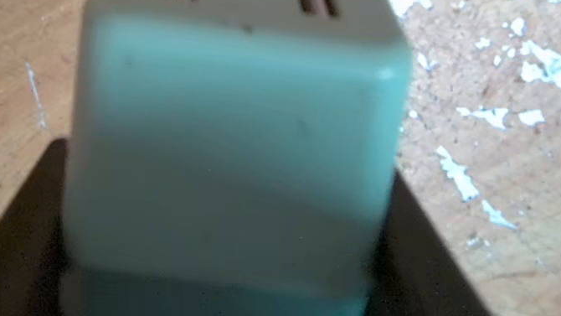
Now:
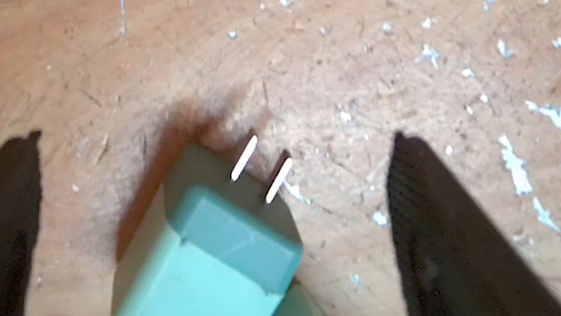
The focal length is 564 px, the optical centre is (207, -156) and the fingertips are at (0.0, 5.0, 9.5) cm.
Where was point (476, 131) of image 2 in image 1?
[410, 147]
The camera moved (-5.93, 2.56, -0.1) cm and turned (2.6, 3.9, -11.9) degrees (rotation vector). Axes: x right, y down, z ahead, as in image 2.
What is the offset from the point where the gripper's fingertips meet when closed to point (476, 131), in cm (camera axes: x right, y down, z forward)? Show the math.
In image 1: (410, 147)
Lens distortion: small
Without the rotation = (410, 147) rotated by (-2.6, -3.9, 11.9) degrees = (303, 207)
Disparity in x = 303 - 476 = -173 px
Pixels from centre = 303 - 207 = 96 px
Depth = (focal length * move right - pixels from centre * move ahead) / disparity = (564 * (-5.93) - 96 * (-0.1)) / (-173) = (-3344.52 - (-9.6)) / (-173) = -3334.92 / (-173) = 19.3 cm
Right of the camera ~ 9.1 cm
Down from the camera ~ 9.1 cm
From the fingertips = (right, down, depth) - fingertips = (9.1, 9.1, 19.3) - (0.0, 5.0, 9.5) = (9.1, 4.1, 9.8) cm
Is that point where the fingertips would close? no
